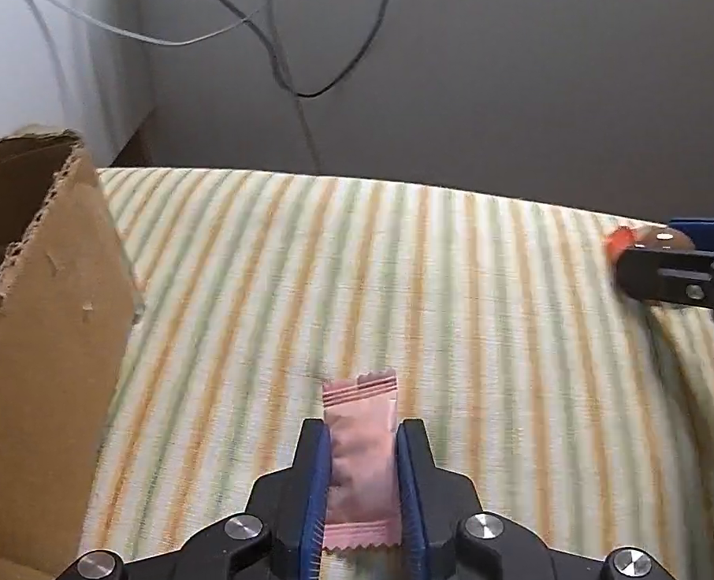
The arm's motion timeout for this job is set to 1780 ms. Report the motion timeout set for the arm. 1780 ms
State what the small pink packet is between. The pink packet is between the two black and blue gripper fingers.
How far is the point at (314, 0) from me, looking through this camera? 41.0 centimetres.
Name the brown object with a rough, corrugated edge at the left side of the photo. A cardboard box
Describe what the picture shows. A black and blue gripper is positioned around a small pink packet on a striped cloth, with a cardboard box to the left and part of another gripper-like device holding something shiny to the right.
